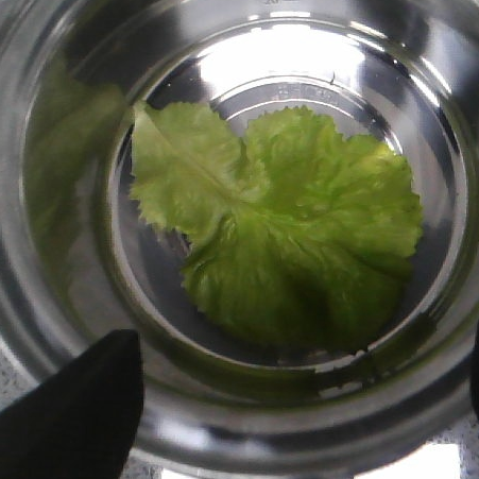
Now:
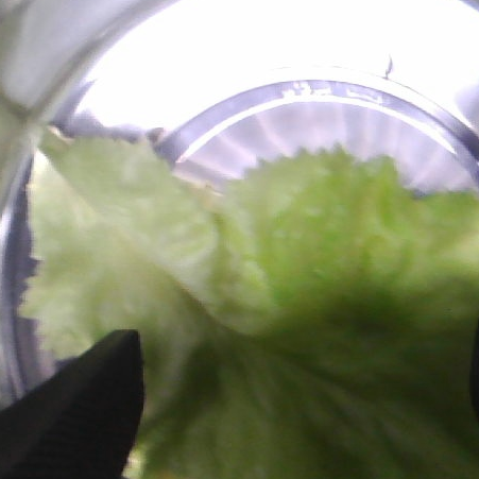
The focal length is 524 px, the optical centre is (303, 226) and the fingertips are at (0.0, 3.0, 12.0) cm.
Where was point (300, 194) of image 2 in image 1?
[285, 128]
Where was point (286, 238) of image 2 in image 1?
[277, 149]
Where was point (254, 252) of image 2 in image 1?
[261, 154]
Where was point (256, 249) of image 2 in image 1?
[262, 152]
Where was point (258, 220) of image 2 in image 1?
[264, 137]
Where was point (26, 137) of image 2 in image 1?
[132, 109]
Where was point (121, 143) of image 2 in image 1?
[193, 105]
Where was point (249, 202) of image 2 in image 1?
[259, 129]
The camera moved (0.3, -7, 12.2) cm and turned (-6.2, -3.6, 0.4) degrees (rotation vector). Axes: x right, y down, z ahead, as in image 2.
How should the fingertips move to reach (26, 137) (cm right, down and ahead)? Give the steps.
Same point in image 1: (132, 109)
Lens distortion: small
With the camera's turn undone = (132, 109) rotated by (6.2, 3.6, -0.4) degrees = (162, 52)
Parallax in x = 162 − 26 = 136 px
Pixels from centre = 162 − 303 = -141 px
Depth = (focal length × move right − pixels from centre × move ahead) ÷ parallax = (524 × 0.3 − (-141) × 12.2) ÷ 136 = (157.2 − (-1720.2)) ÷ 136 = 1877.4 ÷ 136 = 13.8 cm
Right of the camera = (x − centre x) × depth ÷ focal length = (26 − 303) × 13.8 ÷ 524 = -7.3 cm
Down from the camera = (y − centre y) × depth ÷ focal length = (137 − 226) × 13.8 ÷ 524 = -2.3 cm
Offset = (right, down, depth) − fingertips = (-7.3, -2.3, 13.8) − (0.0, 3.0, 12.0) = (-7.3, -5.3, 1.8) cm
Between the fingers? no
